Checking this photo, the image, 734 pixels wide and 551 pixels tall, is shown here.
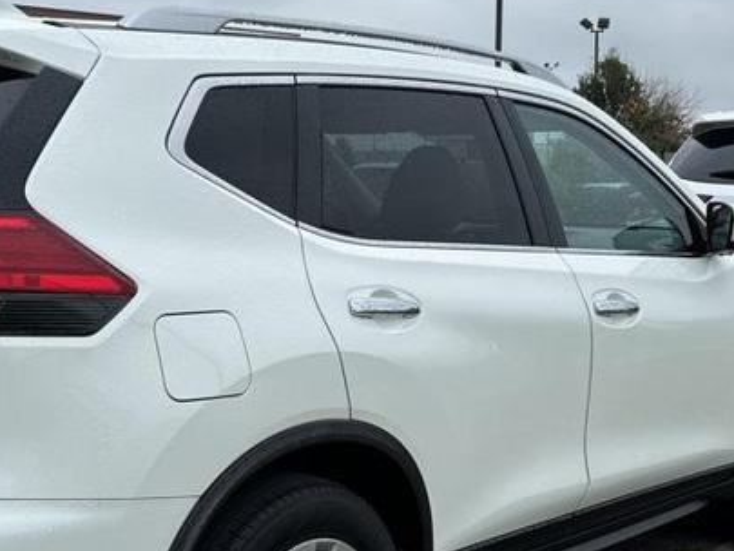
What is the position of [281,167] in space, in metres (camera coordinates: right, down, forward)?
(-0.20, -0.25, 3.02)

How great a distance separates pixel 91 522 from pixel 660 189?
261cm

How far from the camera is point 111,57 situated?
2.71 meters

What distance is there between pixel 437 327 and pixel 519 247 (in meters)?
0.55

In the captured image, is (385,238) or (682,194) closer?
(385,238)

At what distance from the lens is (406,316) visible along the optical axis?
10.3 ft

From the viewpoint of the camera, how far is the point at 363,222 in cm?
318

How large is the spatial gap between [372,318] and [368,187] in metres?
0.38

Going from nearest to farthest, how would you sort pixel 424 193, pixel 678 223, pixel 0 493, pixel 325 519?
pixel 0 493, pixel 325 519, pixel 424 193, pixel 678 223

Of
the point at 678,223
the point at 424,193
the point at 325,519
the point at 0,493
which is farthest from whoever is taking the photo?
the point at 678,223

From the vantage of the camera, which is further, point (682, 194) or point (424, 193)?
point (682, 194)

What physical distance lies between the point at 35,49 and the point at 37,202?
1.17 feet

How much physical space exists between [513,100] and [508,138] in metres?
0.15

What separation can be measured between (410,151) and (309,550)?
3.70 ft

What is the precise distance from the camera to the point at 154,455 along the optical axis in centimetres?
252

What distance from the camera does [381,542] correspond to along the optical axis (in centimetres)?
305

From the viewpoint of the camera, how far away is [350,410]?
115 inches

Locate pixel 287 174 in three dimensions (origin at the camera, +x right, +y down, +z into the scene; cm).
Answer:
(-19, -23, 302)

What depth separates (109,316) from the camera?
2488 millimetres

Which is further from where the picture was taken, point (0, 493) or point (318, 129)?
point (318, 129)

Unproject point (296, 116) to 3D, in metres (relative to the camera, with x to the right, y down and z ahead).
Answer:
(-0.17, -0.38, 3.10)

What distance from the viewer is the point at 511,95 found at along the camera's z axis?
391cm

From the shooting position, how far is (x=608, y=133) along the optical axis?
14.2ft
